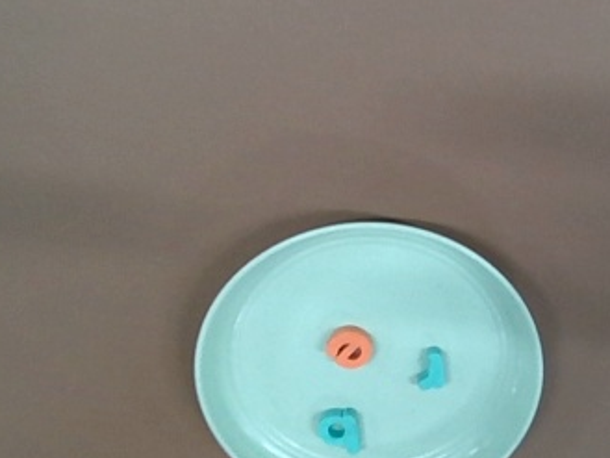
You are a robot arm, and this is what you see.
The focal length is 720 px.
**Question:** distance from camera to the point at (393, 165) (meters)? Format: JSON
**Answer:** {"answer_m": 0.383}

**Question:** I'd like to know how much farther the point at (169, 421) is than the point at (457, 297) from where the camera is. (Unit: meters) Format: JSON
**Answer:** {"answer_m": 0.064}

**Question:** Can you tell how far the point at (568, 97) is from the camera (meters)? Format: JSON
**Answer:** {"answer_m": 0.358}

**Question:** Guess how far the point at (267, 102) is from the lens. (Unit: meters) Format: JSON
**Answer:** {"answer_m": 0.380}

